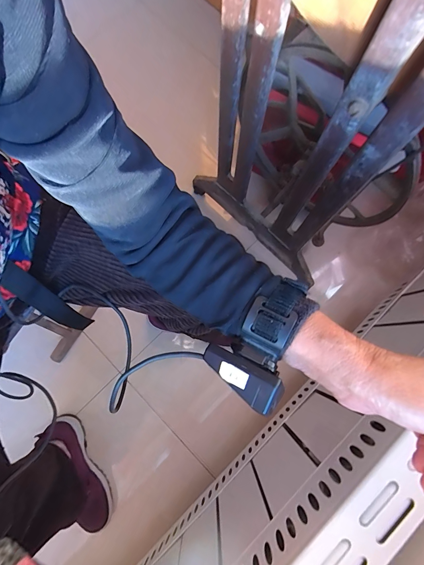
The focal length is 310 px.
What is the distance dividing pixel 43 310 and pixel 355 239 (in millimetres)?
689

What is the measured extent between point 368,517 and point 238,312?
0.732 feet

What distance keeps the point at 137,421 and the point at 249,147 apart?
63.2cm

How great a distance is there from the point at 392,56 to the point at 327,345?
0.744 feet

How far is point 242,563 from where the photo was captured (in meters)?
0.326

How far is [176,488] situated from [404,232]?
0.812m

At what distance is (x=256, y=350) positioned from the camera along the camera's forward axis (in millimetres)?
258

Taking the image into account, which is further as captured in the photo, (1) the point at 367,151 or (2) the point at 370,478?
(1) the point at 367,151

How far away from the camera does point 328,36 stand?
0.299m

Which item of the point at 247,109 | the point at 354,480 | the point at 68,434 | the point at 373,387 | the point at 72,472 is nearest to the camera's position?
the point at 373,387

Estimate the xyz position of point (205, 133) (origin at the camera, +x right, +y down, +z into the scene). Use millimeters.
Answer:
(-32, -692, 1452)

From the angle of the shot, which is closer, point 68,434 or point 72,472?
point 72,472

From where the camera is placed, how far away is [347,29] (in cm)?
28.2

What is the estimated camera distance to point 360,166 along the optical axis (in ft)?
1.146

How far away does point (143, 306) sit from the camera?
1.254 ft

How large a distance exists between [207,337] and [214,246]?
48.8 centimetres

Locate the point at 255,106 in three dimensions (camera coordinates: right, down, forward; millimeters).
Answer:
(58, -235, 416)

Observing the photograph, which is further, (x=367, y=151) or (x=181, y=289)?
(x=367, y=151)

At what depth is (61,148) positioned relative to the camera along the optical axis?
0.629 feet

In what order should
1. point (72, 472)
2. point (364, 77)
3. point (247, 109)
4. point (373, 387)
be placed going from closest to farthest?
1. point (373, 387)
2. point (364, 77)
3. point (247, 109)
4. point (72, 472)

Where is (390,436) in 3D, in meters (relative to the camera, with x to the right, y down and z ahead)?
(0.175, 0.152, 0.307)

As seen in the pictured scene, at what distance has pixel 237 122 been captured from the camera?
1.552 ft

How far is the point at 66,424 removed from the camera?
27.38 inches
